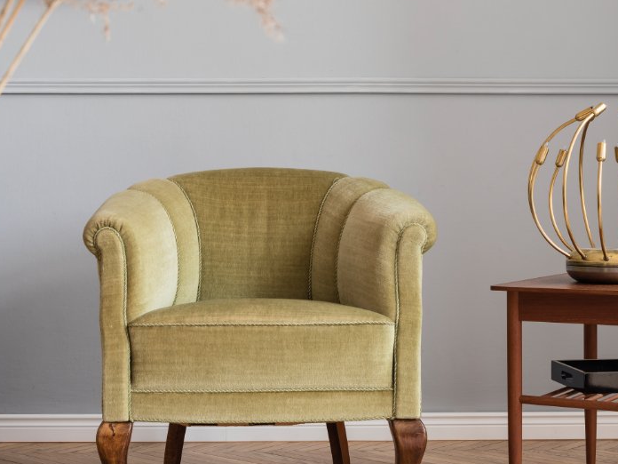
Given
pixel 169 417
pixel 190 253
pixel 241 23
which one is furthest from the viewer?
pixel 241 23

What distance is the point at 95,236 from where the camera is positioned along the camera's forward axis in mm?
2149

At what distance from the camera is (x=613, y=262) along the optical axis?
2.29 metres

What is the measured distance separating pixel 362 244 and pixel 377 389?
0.33 meters

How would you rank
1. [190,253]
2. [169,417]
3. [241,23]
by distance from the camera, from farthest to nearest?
[241,23] > [190,253] > [169,417]

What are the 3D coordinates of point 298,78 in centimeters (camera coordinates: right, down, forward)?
(-3, -45, 312)

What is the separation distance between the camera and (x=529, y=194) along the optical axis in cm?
235

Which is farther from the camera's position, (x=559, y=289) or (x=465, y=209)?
(x=465, y=209)

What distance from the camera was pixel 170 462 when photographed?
8.36ft

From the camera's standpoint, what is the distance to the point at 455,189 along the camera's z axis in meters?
3.19

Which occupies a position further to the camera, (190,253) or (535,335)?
(535,335)

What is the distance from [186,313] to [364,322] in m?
0.36

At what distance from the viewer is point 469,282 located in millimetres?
3196

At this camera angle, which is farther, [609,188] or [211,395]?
[609,188]

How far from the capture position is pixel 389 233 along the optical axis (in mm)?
2221

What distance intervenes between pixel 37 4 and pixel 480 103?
1343mm

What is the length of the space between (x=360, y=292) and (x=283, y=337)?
0.86ft

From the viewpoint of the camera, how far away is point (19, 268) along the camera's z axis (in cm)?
310

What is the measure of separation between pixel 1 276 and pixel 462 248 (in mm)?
1368

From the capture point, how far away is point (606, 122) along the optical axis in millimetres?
3184

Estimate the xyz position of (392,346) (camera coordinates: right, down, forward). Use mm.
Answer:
(171, 234, 2202)

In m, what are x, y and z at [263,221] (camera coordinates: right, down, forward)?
(-0.12, -0.03, 2.72)

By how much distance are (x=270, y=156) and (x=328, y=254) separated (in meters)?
0.61
